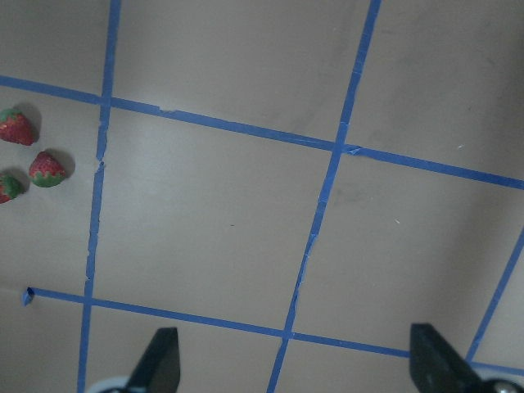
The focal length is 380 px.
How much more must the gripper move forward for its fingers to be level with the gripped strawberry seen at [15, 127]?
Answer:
About 21.3 centimetres, forward only.
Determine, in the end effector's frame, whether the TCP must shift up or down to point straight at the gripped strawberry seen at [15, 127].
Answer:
Move up.
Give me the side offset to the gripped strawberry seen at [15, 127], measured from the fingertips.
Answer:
That's 25.3 centimetres to the left.
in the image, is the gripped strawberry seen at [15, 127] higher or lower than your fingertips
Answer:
The gripped strawberry seen at [15, 127] is higher in the image.
